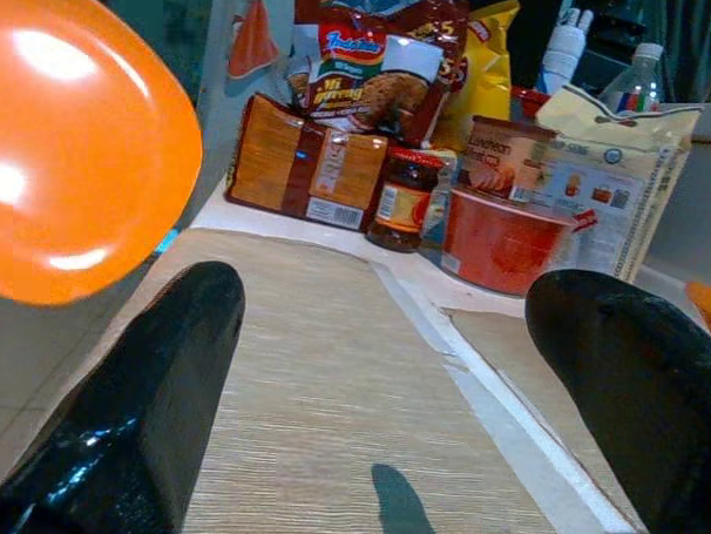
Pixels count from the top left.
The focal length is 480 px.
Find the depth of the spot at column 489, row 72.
52.8cm
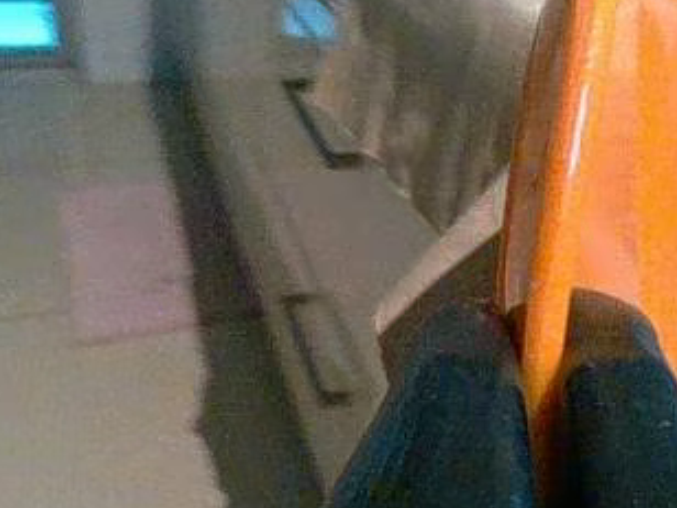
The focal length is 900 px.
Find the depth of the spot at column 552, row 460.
7.3cm
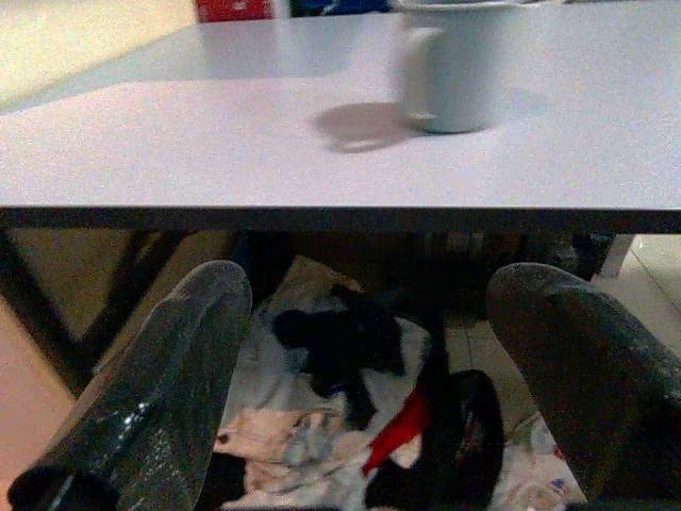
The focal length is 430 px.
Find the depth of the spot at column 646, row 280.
103.7cm
